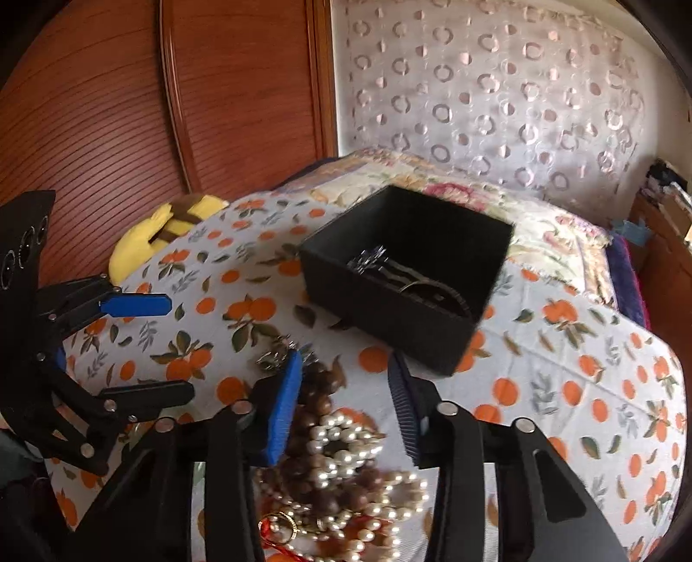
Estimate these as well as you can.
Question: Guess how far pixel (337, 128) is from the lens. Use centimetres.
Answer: 199.7 centimetres.

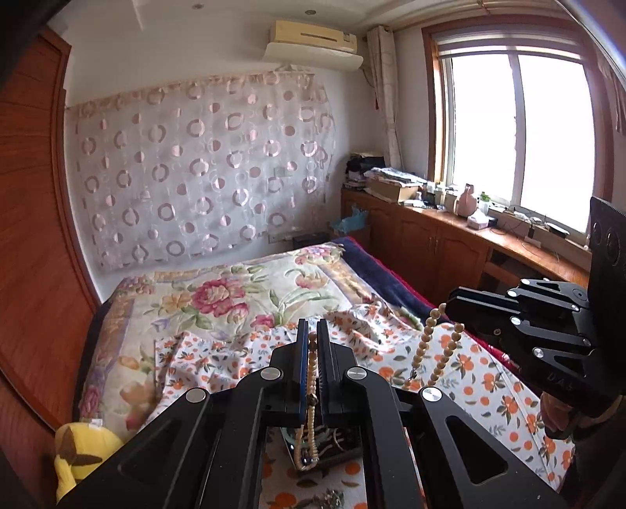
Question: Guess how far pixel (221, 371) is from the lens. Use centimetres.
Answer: 66.0 centimetres.

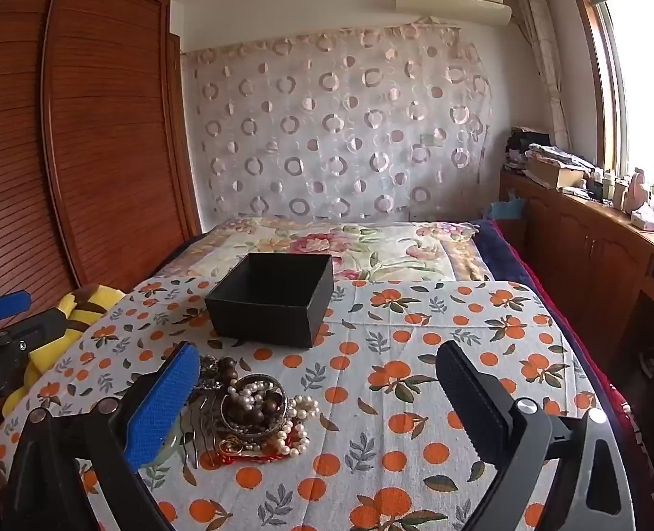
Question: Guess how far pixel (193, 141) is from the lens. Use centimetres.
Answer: 206.9 centimetres.

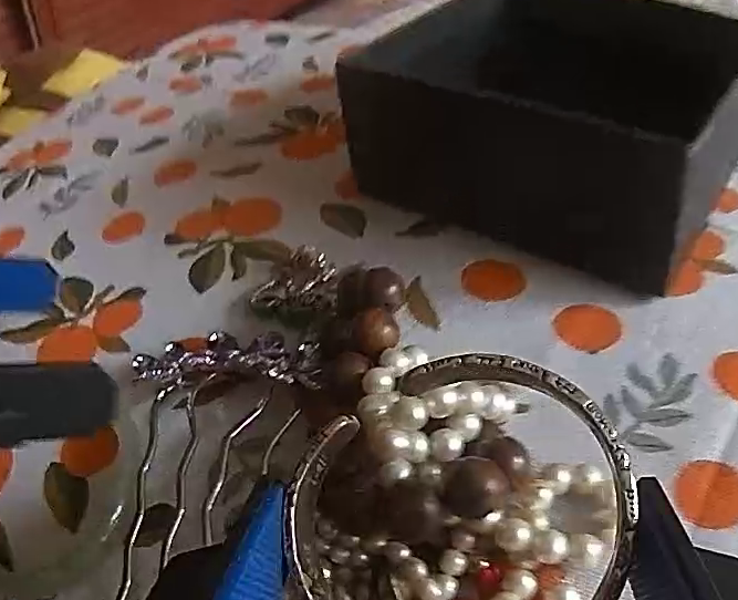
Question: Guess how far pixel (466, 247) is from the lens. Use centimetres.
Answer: 23.4 centimetres.

